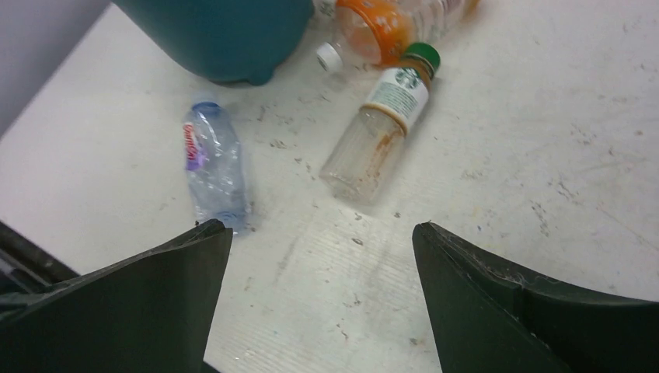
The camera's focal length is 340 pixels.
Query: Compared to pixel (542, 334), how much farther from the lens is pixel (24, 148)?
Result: ~0.442 m
